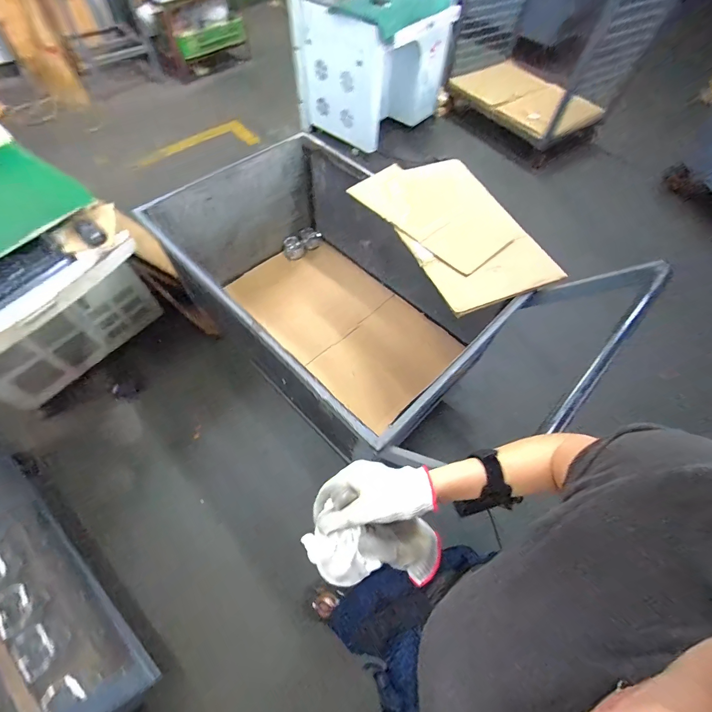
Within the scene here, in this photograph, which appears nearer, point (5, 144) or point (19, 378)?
point (5, 144)

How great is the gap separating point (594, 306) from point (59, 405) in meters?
2.089

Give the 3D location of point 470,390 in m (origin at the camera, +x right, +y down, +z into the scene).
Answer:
(0.574, 0.173, 1.722)

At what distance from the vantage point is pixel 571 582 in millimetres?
218

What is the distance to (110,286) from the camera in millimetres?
1484

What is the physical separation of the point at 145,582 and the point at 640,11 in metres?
3.462

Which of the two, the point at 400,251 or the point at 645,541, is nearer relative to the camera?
the point at 645,541

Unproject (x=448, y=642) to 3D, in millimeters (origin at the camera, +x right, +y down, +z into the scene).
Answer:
(70, 216, 260)

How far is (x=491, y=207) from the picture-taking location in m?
1.206

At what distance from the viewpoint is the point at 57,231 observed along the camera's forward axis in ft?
3.365

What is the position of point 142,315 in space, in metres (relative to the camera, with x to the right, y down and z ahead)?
(-1.004, -0.190, 1.622)

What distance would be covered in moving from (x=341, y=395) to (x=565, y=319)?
895 millimetres

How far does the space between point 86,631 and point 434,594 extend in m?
0.972

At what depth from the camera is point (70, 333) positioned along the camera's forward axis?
1.446m

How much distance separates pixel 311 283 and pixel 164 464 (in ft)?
3.458

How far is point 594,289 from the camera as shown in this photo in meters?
0.986

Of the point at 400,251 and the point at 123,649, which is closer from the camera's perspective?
the point at 123,649

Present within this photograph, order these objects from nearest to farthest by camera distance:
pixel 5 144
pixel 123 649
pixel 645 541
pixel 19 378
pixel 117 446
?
pixel 645 541, pixel 123 649, pixel 5 144, pixel 19 378, pixel 117 446

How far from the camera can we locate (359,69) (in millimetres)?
2129

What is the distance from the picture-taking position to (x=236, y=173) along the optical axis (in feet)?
4.620

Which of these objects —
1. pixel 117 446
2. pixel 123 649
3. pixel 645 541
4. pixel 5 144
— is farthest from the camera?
pixel 117 446

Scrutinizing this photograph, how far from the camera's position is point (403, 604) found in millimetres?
476

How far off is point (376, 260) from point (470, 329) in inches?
21.46
